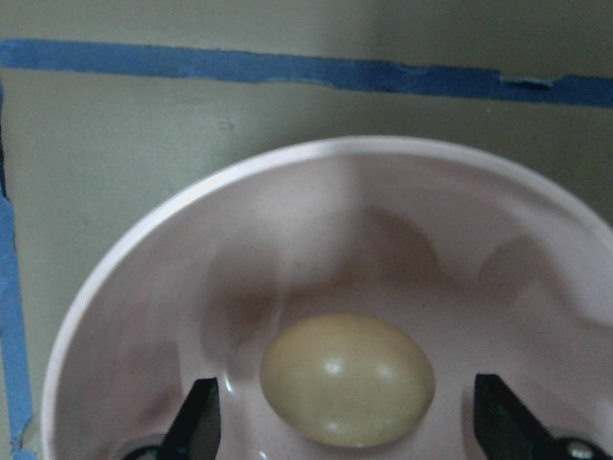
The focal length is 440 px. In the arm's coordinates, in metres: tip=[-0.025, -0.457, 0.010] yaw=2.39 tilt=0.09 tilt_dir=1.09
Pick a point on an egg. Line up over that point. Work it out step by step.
Egg: pixel (348, 379)
Going straight down, the gripper lands at: (343, 391)
Offset right in the picture ~ 0.000 m
Offset up in the picture ~ 0.019 m
Picture right, in the arm's axes = (cos(yaw), sin(yaw)) = (cos(2.39), sin(2.39)) = (-0.731, 0.683)
Picture up, in the arm's axes = (-sin(yaw), cos(yaw)) = (-0.683, -0.731)
Move = offset right * picture right + offset up * picture up = 0.000 * (-0.731, 0.683) + 0.019 * (-0.683, -0.731) = (-0.013, -0.014) m
Target = tip + move = (-0.025, -0.457) + (-0.013, -0.014) = (-0.038, -0.471) m
Distance to move = sqrt((-0.013)**2 + (-0.014)**2) = 0.019 m
Lined up already (within 0.02 m)? 0.019 < 0.02, so yes
